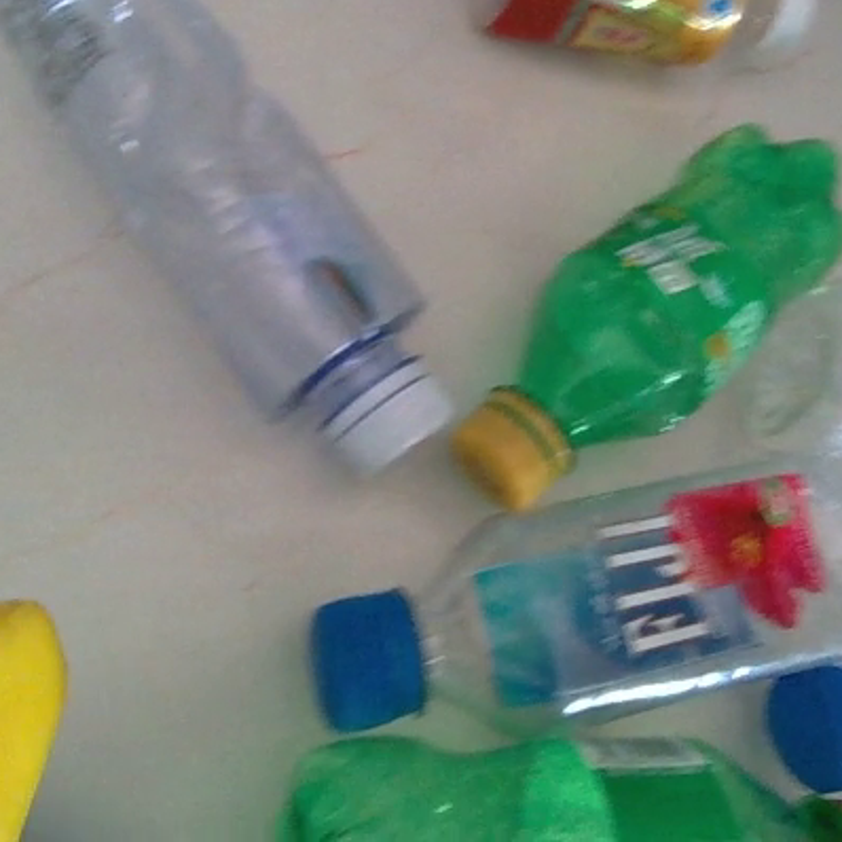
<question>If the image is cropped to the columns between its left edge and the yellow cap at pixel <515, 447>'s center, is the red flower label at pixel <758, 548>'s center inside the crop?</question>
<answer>no</answer>
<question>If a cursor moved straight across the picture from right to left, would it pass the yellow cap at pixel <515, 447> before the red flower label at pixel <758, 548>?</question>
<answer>no</answer>
